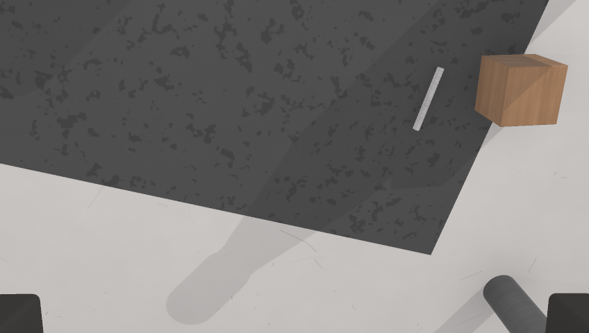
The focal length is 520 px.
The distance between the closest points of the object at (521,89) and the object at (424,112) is 25 mm.
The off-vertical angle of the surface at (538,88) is 90 degrees.
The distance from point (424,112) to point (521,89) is 60 mm.
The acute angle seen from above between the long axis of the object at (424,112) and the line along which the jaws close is 73 degrees.
